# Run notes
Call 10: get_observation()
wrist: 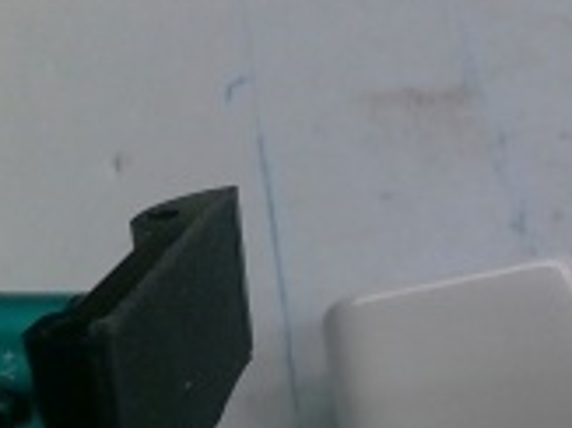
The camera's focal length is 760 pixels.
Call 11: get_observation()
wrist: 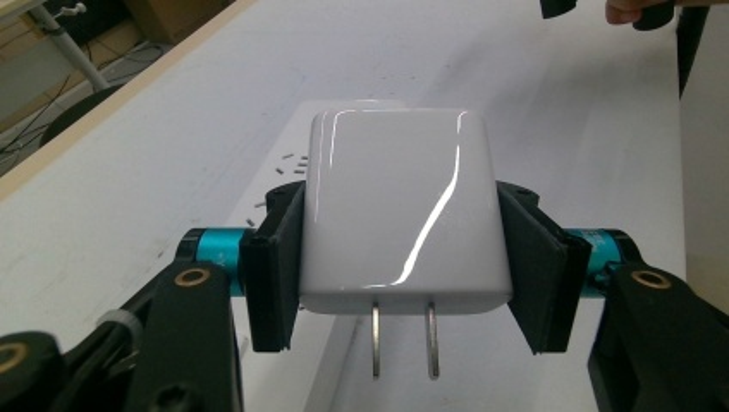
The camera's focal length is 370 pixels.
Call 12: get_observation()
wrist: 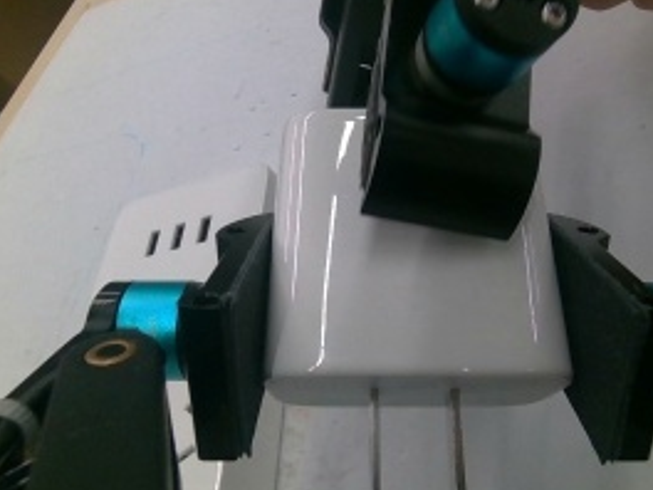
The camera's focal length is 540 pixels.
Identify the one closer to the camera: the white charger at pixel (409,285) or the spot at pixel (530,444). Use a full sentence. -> Looking at the white charger at pixel (409,285) and the spot at pixel (530,444), what sits nearer the lens is the white charger at pixel (409,285).
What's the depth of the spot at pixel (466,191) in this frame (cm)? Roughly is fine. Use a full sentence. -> Along the camera's viewing axis, the spot at pixel (466,191) is 8 cm out.
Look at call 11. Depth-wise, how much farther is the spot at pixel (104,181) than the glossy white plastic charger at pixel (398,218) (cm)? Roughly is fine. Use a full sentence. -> Taking the glossy white plastic charger at pixel (398,218) as the reference, the spot at pixel (104,181) is farther away by 24 cm.
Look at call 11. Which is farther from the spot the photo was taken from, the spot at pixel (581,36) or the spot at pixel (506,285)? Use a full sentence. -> Of the spot at pixel (581,36) and the spot at pixel (506,285), the more remote from the camera is the spot at pixel (581,36).
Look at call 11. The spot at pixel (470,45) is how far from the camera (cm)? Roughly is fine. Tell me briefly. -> The spot at pixel (470,45) sits 35 cm from the camera.
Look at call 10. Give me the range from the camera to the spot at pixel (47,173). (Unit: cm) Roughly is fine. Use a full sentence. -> The picture puts the spot at pixel (47,173) at a depth of 19 cm.
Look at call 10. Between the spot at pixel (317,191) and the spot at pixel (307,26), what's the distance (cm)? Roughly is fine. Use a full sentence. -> A string stretched from the spot at pixel (317,191) to the spot at pixel (307,26) would measure 6 cm.
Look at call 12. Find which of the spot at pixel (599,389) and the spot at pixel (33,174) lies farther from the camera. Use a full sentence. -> Between the spot at pixel (599,389) and the spot at pixel (33,174), the more distant from the lens is the spot at pixel (33,174).
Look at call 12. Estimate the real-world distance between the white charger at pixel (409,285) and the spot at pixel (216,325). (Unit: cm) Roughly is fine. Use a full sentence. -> The real-world distance between the white charger at pixel (409,285) and the spot at pixel (216,325) is approximately 3 cm.
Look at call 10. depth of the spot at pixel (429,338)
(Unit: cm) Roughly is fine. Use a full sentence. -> Measured from the camera, the spot at pixel (429,338) is 12 cm away.
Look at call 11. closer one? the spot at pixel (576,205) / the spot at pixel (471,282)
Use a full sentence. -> Comparing the spot at pixel (576,205) and the spot at pixel (471,282), the smaller distance from the camera belongs to the spot at pixel (471,282).
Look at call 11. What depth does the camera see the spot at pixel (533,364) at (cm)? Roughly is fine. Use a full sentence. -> As far as I can tell, the spot at pixel (533,364) is 17 cm from the camera.
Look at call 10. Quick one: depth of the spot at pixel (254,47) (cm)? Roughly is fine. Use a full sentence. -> The z-distance from the camera to the spot at pixel (254,47) is 20 cm.
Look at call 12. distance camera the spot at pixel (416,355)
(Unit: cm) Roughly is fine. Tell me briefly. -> The depth of the spot at pixel (416,355) is 8 cm.
